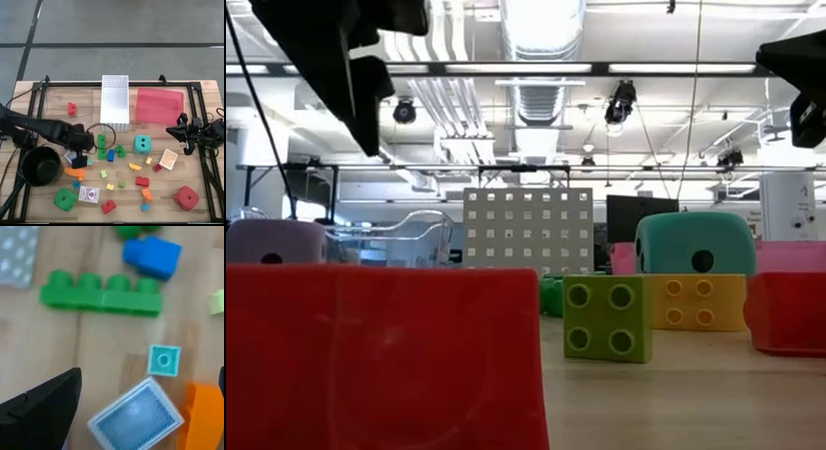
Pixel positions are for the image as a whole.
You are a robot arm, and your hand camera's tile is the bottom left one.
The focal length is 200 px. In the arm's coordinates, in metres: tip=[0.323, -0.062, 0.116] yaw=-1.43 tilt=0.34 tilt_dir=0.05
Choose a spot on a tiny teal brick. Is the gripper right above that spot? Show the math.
Tiny teal brick: pixel (163, 360)
Where the gripper would land: (139, 355)
Error right in the picture ≈ 0.025 m
Error up in the picture ≈ -0.006 m
Picture right, in the arm's axes = (cos(yaw), sin(yaw)) = (cos(-1.43), sin(-1.43)) = (0.140, -0.990)
Picture up, in the arm's axes = (-sin(yaw), cos(yaw)) = (0.990, 0.140)
Move = error right × picture right + error up × picture up = 0.025 × (0.140, -0.990) + (-0.006) × (0.990, 0.140) = (-0.002, -0.026) m
Goal = tip + move = (0.323, -0.062) + (-0.002, -0.026) = (0.321, -0.088) m
Distance to move = √((-0.002)² + (-0.026)²) = 0.026 m
Lined up (within 0.02 m)? 0.026 ≥ 0.02, so no
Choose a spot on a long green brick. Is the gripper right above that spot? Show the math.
Long green brick: pixel (100, 294)
Where the gripper would land: (139, 355)
Error right in the picture ≈ -0.041 m
Error up in the picture ≈ 0.064 m
Picture right, in the arm's axes = (cos(yaw), sin(yaw)) = (cos(-1.43), sin(-1.43)) = (0.140, -0.990)
Picture up, in the arm's axes = (-sin(yaw), cos(yaw)) = (0.990, 0.140)
Move = error right × picture right + error up × picture up = -0.041 × (0.140, -0.990) + 0.064 × (0.990, 0.140) = (0.058, 0.050) m
Goal = tip + move = (0.323, -0.062) + (0.058, 0.050) = (0.381, -0.012) m
Distance to move = √(0.058² + 0.050²) = 0.077 m
Lined up (within 0.02 m)? 0.077 ≥ 0.02, so no
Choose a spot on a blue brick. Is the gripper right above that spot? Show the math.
Blue brick: pixel (150, 256)
Where the gripper would land: (139, 355)
Error right in the picture ≈ 0.010 m
Error up in the picture ≈ 0.105 m
Picture right, in the arm's axes = (cos(yaw), sin(yaw)) = (cos(-1.43), sin(-1.43)) = (0.140, -0.990)
Picture up, in the arm's axes = (-sin(yaw), cos(yaw)) = (0.990, 0.140)
Move = error right × picture right + error up × picture up = 0.010 × (0.140, -0.990) + 0.105 × (0.990, 0.140) = (0.105, 0.005) m
Goal = tip + move = (0.323, -0.062) + (0.105, 0.005) = (0.428, -0.057) m
Distance to move = √(0.105² + 0.005²) = 0.105 m
Lined up (within 0.02 m)? 0.105 ≥ 0.02, so no
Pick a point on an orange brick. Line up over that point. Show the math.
Orange brick: pixel (203, 409)
Where the gripper would land: (139, 355)
Error right in the picture ≈ 0.066 m
Error up in the picture ≈ -0.056 m
Picture right, in the arm's axes = (cos(yaw), sin(yaw)) = (cos(-1.43), sin(-1.43)) = (0.140, -0.990)
Picture up, in the arm's axes = (-sin(yaw), cos(yaw)) = (0.990, 0.140)
Move = error right × picture right + error up × picture up = 0.066 × (0.140, -0.990) + (-0.056) × (0.990, 0.140) = (-0.046, -0.073) m
Goal = tip + move = (0.323, -0.062) + (-0.046, -0.073) = (0.277, -0.135) m
Distance to move = √((-0.046)² + (-0.073)²) = 0.086 m
Lined up before the move (within 0.02 m)? 0.086 ≥ 0.02, so no
